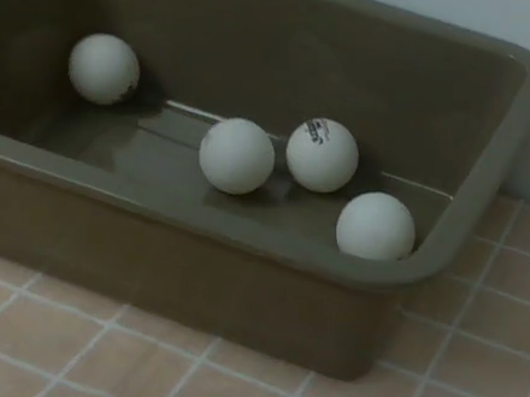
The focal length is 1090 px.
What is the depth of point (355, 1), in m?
0.598
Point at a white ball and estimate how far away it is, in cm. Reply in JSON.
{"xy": [372, 219], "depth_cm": 54.0}
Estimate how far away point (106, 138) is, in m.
0.619
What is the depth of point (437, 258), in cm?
43.3
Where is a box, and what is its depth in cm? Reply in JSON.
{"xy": [46, 177], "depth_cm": 44.4}
